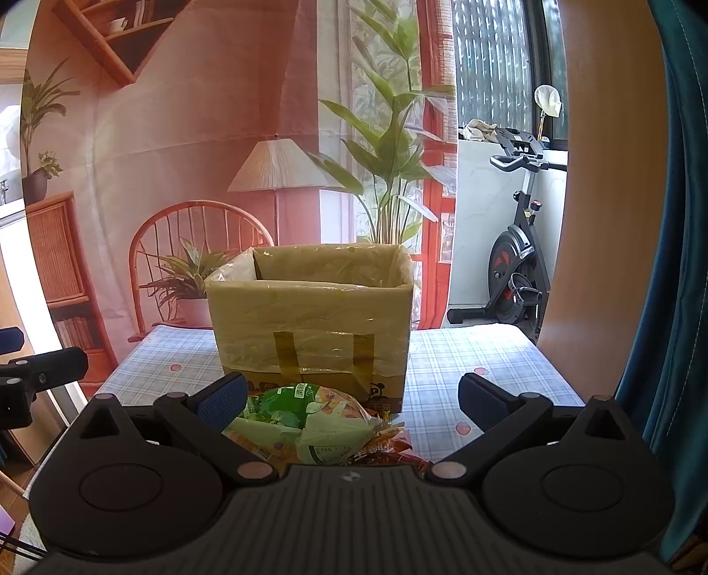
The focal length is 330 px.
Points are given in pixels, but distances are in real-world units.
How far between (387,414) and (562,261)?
0.474 metres

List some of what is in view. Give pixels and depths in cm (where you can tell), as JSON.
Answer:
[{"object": "teal curtain", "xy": [677, 265]}, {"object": "exercise bike", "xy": [517, 247], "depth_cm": 135.4}, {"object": "table", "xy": [465, 354], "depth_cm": 63.4}]

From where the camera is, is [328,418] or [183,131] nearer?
[328,418]

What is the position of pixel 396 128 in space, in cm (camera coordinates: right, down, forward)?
(11.0, -41.0, 74.2)

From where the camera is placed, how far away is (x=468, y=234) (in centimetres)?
174.9

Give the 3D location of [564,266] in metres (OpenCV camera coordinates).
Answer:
(0.440, -0.059, 0.582)

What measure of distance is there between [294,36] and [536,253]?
1205 mm

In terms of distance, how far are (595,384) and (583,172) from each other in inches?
15.26

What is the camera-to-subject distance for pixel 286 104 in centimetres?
65.7

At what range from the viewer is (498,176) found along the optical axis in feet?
5.284

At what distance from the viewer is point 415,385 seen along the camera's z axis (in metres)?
0.555

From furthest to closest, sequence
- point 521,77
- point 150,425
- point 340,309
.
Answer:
point 521,77 → point 340,309 → point 150,425

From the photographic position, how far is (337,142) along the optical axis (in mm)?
724

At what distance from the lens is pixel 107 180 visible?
59.6cm

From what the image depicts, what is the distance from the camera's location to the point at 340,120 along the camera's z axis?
2.311 feet

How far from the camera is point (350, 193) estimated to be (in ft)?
2.567

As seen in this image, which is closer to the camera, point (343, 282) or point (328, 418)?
point (328, 418)

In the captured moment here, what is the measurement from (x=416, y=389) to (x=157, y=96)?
833 mm
